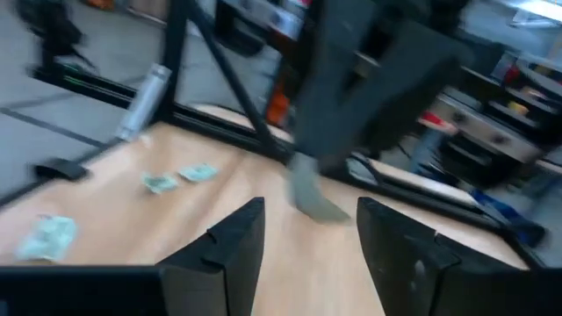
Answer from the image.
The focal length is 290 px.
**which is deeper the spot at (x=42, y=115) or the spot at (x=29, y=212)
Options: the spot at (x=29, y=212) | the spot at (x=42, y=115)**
the spot at (x=42, y=115)

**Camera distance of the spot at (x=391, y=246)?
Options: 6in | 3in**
3in

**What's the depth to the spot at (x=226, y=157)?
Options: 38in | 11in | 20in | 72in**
20in

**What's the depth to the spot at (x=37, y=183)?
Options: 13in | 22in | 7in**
13in

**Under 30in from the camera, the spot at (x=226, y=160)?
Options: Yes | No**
Yes

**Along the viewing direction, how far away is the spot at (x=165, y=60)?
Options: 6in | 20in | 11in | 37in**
20in

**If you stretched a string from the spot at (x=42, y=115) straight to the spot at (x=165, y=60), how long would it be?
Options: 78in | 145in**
78in

